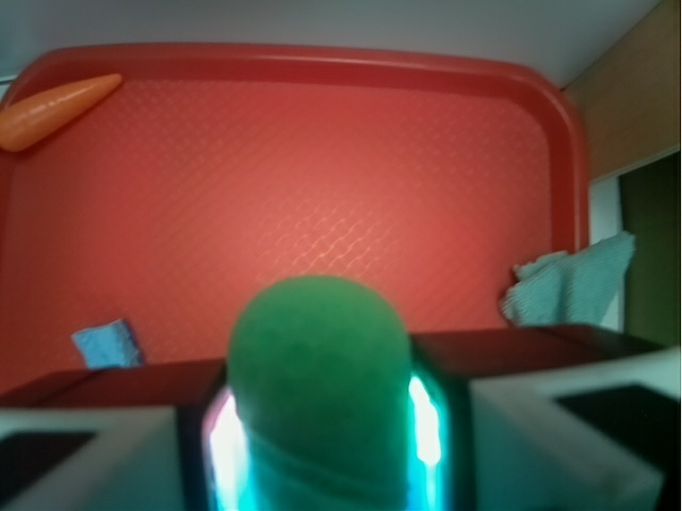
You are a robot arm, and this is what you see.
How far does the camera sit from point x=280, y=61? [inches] 9.1 in
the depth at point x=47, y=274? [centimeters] 22.4 cm
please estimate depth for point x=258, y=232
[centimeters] 23.0 cm
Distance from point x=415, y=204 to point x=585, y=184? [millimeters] 114 mm
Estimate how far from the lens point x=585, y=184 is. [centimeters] 22.1 cm
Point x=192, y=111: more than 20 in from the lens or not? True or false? false
